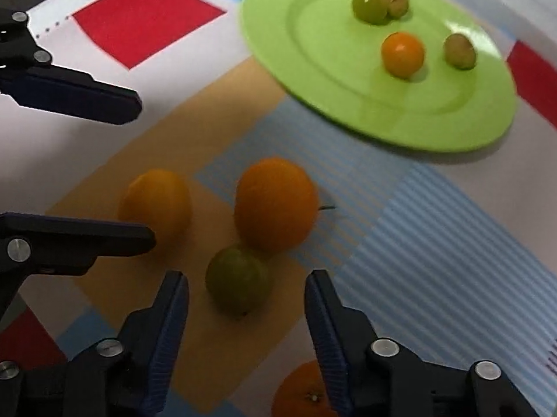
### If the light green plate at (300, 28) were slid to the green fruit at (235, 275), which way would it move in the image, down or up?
down

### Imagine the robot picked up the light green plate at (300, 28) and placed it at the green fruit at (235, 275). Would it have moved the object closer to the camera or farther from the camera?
closer

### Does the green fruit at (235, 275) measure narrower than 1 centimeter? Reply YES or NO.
NO

